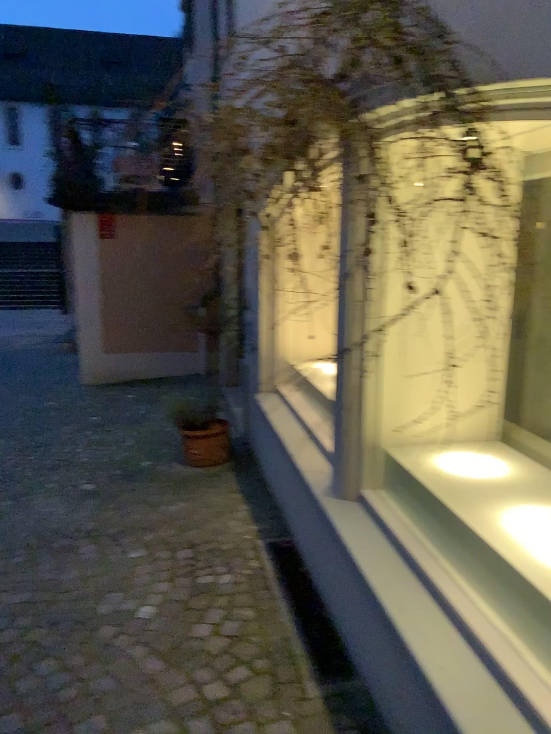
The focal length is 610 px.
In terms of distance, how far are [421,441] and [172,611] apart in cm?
121

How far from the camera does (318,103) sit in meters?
1.60

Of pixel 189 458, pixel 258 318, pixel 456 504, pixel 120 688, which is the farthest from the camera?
pixel 189 458

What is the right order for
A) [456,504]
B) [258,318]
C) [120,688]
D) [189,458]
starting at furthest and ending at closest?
1. [189,458]
2. [258,318]
3. [120,688]
4. [456,504]

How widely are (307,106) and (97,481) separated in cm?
325

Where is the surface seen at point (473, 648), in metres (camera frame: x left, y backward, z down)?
(-0.46, -1.41, 0.67)

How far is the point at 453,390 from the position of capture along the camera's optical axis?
7.67 feet

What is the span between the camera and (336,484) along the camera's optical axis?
92.1 inches

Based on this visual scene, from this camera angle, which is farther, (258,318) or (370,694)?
(258,318)

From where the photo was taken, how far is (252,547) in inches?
118

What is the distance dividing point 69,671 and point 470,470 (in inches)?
61.3

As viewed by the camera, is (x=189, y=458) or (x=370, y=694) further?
(x=189, y=458)

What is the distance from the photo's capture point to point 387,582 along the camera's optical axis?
177 cm

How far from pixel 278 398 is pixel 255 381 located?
0.47m

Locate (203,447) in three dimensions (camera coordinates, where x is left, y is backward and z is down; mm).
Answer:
(495, -4277, 621)

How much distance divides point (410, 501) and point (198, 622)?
1.00 m

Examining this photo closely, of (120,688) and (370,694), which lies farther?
(120,688)

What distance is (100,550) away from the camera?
3072mm

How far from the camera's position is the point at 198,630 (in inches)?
90.7

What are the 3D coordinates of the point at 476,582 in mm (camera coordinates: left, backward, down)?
(-528, -1593, 584)

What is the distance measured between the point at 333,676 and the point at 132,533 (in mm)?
1574

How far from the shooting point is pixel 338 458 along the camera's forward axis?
7.59 ft

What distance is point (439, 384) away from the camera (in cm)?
231
